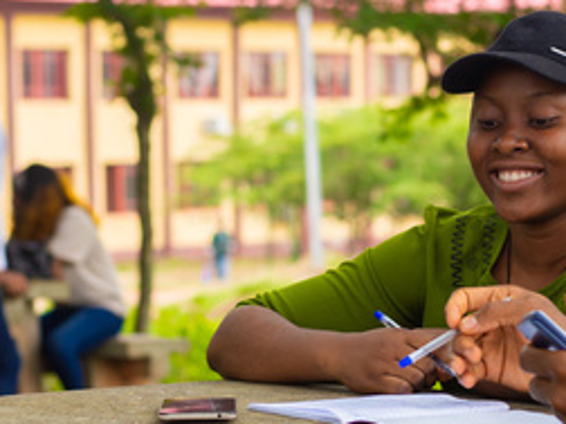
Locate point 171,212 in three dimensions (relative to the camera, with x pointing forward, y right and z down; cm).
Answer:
(3088, -227, 0)

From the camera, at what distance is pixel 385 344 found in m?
2.35

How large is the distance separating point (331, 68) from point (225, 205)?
13.0 feet

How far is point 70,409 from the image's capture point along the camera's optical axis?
218 cm

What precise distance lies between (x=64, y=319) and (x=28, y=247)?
0.39 m

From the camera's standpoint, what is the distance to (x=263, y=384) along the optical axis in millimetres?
2525

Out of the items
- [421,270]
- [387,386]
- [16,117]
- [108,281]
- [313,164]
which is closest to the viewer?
[387,386]

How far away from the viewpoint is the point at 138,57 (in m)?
8.11

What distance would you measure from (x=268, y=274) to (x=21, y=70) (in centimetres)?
795

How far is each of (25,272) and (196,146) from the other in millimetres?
22006

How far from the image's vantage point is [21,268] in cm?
692

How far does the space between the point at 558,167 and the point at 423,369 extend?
0.45m

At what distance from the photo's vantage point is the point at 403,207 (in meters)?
25.9

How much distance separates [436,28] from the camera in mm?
7010

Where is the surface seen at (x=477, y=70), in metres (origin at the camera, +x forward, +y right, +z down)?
(2.59, 0.33, -0.24)

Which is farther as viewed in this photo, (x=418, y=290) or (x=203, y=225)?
(x=203, y=225)

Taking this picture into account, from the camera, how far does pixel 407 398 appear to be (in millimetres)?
2211

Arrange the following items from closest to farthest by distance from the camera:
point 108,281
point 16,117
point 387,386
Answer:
point 387,386 < point 108,281 < point 16,117

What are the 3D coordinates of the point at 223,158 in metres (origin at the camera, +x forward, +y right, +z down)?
(27.38, -1.07, -0.97)

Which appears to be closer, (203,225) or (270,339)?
(270,339)

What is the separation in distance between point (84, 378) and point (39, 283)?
0.50 meters

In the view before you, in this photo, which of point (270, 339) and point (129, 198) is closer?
point (270, 339)

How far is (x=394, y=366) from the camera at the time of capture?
231 centimetres
